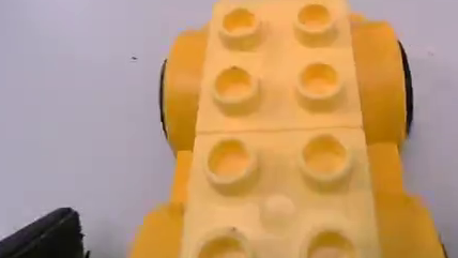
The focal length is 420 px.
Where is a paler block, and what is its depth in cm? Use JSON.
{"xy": [281, 246], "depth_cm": 6.4}
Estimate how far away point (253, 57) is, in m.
0.087
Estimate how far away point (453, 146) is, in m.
0.115
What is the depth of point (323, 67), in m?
0.083
